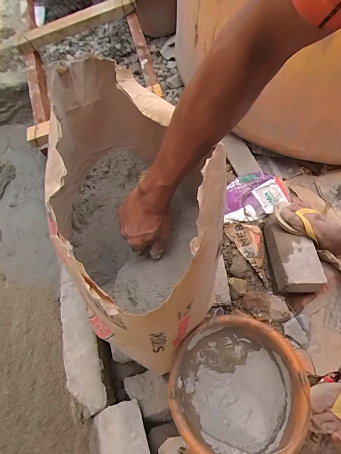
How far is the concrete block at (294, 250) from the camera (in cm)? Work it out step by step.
Edges: (273, 214), (296, 293)
Real span ~ 22.0 cm
Apparent span = sqrt((296 - 273)**2 + (293 - 214)**2) = 82 px
Focal length ~ 290 px
Depth = focal length * real span / apparent span = 290 * 22.0 / 82 = 77.8 cm
